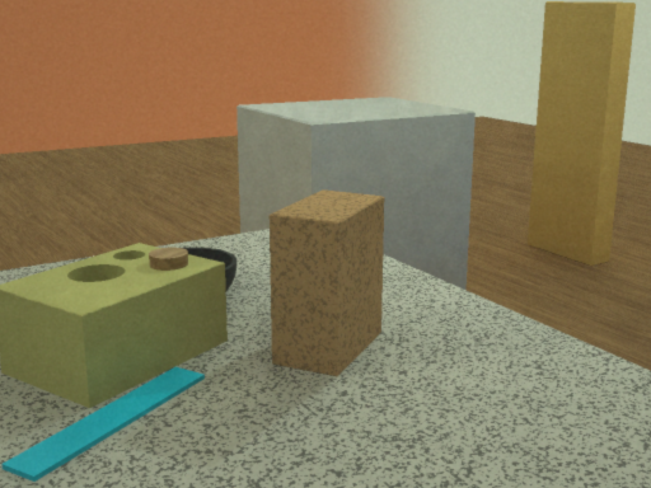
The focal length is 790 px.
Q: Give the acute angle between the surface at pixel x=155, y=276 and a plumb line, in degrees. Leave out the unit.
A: 89
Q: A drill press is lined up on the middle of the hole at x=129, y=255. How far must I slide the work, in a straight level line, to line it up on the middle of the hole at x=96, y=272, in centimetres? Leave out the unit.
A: 3.9
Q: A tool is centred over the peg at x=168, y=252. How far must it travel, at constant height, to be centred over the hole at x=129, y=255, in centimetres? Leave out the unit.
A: 3.7
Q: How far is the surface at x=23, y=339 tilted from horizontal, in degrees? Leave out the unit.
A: 90
